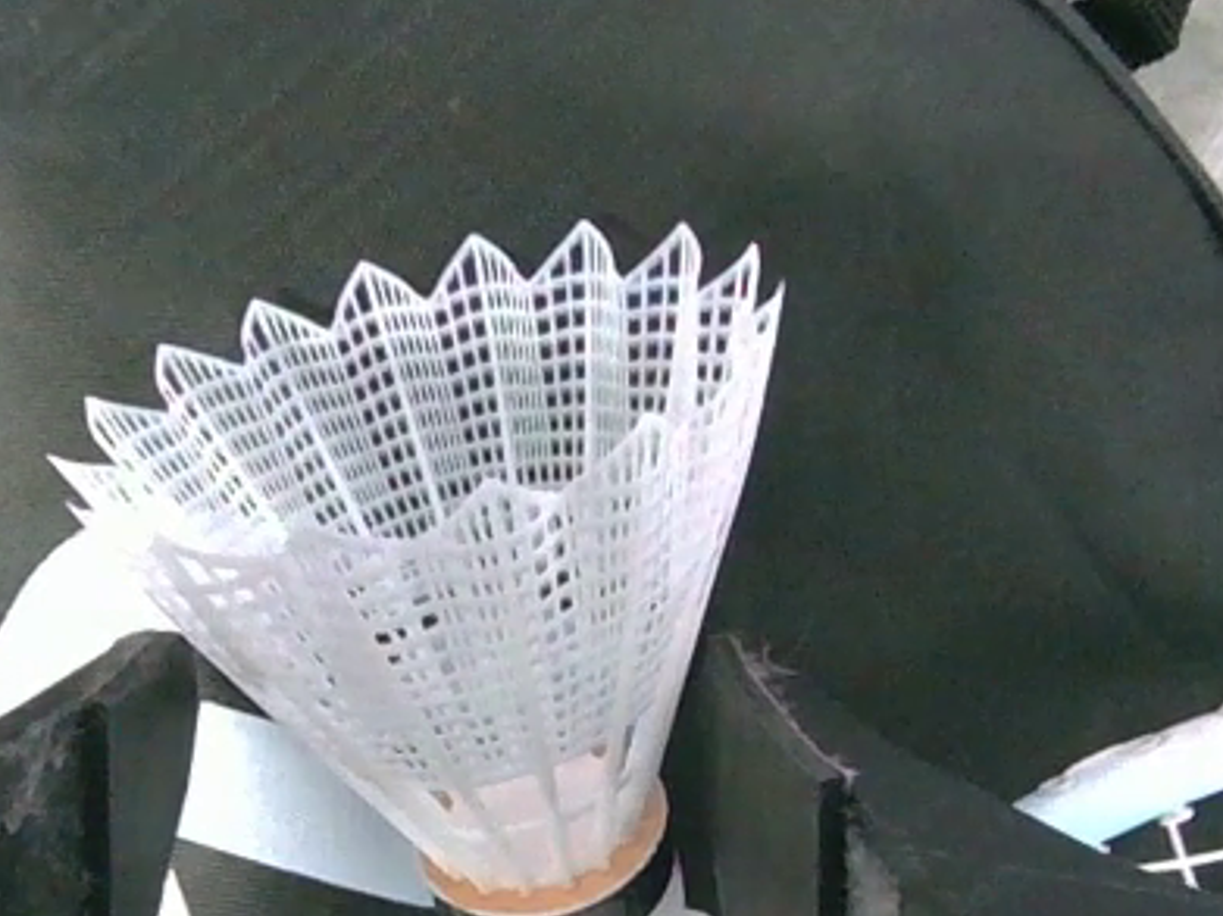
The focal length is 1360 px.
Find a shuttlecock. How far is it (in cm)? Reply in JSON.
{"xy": [505, 548], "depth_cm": 11.1}
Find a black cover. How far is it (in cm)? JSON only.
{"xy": [211, 26], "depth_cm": 14.8}
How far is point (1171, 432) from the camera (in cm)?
14.6
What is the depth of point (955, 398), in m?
0.149
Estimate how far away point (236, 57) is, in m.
0.149
